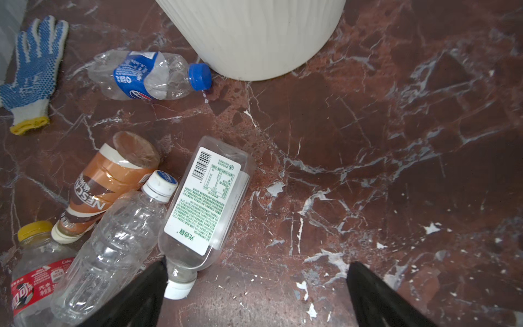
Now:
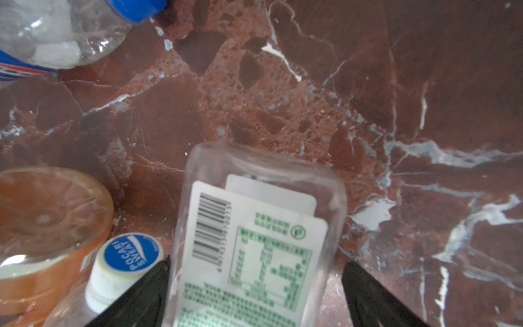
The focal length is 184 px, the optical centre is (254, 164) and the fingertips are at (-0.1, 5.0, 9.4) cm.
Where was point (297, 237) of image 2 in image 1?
[230, 169]
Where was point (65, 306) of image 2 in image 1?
[126, 195]
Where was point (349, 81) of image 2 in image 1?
[274, 131]
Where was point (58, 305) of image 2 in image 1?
[123, 194]
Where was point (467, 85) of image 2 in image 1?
[314, 142]
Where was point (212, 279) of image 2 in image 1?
[196, 186]
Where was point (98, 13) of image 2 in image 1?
[182, 84]
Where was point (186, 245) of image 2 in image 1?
[190, 171]
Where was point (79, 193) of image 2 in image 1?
[148, 150]
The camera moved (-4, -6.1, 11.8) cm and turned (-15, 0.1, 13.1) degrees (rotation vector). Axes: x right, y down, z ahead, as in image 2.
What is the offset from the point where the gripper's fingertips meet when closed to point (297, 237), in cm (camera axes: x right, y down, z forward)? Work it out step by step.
Match in image 1: (230, 169)
Lens distortion: small
Corrected for the turn = (230, 169) rotated by (15, -0.1, -13.1) degrees = (225, 126)
Shift in y = 126 − 237 = -111 px
Pixels from centre = 126 − 164 = -38 px
Depth = (focal length × move down − pixels from centre × move ahead) / shift = (184 × (-6.1) − (-38) × 11.8) / (-111) = (-1122.4 − (-448.4)) / (-111) = -674 / (-111) = 6.1 cm
Right of the camera ≈ 1.4 cm
Down from the camera ≈ 2.2 cm
Offset = (right, down, depth) − fingertips = (1.4, 2.2, 6.1) − (-0.1, 5.0, 9.4) = (1.5, -2.8, -3.3) cm
Between the fingers? no
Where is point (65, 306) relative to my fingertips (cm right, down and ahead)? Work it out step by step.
Match in image 1: (126, 195)
Lens distortion: small
Corrected for the turn = (126, 195) rotated by (15, -0.1, -13.1) degrees = (134, 174)
Shift in y = 174 − 306 = -132 px
Pixels from centre = 174 − 164 = 10 px
Depth = (focal length × move down − pixels from centre × move ahead) / shift = (184 × (-6.1) − 10 × 11.8) / (-132) = (-1122.4 − 118) / (-132) = -1240.4 / (-132) = 9.4 cm
Right of the camera ≈ -9.7 cm
Down from the camera ≈ 6.8 cm
Offset = (right, down, depth) − fingertips = (-9.7, 6.8, 9.4) − (-0.1, 5.0, 9.4) = (-9.6, 1.8, 0.0) cm
Between the fingers? no
